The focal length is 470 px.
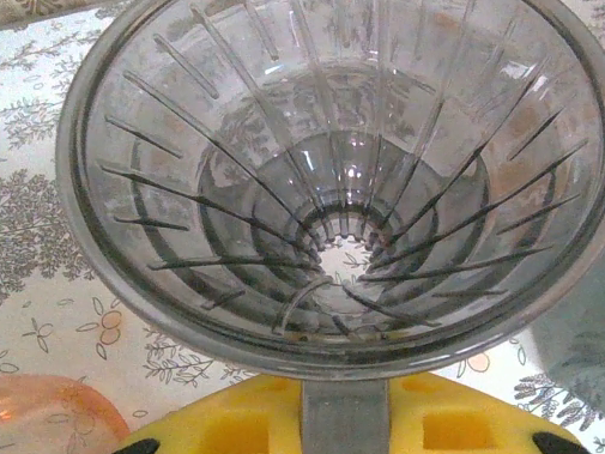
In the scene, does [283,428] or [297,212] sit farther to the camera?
[297,212]

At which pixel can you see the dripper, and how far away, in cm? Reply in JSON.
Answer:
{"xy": [345, 153], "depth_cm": 14.3}

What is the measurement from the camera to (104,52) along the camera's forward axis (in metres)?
0.102

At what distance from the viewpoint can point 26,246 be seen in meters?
0.258

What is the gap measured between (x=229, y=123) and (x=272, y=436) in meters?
0.086

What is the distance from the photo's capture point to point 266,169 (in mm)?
140

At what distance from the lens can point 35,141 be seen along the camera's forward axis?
30.0cm

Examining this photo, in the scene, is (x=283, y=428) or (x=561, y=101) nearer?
(x=283, y=428)

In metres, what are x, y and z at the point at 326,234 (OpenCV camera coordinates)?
(0.008, 0.002, 0.156)

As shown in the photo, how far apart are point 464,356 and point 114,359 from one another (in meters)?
0.194

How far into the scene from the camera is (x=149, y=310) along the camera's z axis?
0.072m

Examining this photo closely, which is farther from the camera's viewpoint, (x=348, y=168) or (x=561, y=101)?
(x=348, y=168)

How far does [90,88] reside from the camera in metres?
0.098

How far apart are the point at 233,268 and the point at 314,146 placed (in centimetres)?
4.8

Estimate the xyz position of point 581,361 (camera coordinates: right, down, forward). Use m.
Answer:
(0.110, 0.053, 0.177)

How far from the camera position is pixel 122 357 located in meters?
0.219

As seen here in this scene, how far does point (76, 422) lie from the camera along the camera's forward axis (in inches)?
8.11

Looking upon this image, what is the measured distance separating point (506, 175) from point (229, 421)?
81 mm
